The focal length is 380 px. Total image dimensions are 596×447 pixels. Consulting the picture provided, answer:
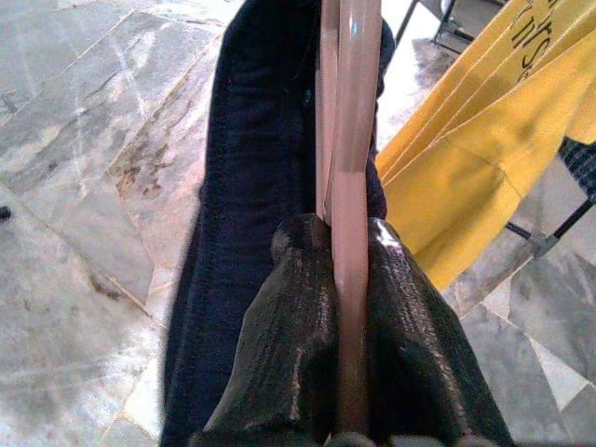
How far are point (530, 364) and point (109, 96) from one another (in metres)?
1.245

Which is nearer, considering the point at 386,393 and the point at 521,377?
the point at 386,393

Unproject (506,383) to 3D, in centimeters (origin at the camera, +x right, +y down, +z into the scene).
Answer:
(43.8, 34.1, 80.1)

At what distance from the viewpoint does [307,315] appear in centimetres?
6.1

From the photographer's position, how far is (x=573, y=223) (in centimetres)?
95.6

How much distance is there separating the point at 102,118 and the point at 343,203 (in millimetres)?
1104

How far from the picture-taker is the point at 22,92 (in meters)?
1.020

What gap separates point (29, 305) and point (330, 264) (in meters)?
0.866

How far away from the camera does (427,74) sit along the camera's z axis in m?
1.321

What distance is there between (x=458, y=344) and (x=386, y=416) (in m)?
0.017

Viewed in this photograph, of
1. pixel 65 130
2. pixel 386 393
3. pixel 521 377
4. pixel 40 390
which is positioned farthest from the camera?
pixel 65 130

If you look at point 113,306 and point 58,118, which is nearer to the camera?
point 113,306

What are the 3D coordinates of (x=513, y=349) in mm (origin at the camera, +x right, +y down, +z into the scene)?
(477, 284, 841)

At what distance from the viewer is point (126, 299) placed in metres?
0.771

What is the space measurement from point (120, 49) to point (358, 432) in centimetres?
135.8

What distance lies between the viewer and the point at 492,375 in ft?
2.640

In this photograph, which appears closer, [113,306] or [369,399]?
[369,399]

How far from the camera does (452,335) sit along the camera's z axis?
0.060 m

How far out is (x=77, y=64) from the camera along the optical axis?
1105 mm

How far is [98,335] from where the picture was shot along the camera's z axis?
2.388 feet

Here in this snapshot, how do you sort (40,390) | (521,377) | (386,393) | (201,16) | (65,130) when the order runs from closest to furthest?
(386,393) → (40,390) → (521,377) → (65,130) → (201,16)

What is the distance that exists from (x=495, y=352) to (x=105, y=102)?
1.158 m

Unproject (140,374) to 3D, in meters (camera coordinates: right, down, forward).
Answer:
(-0.293, 0.284, 0.703)
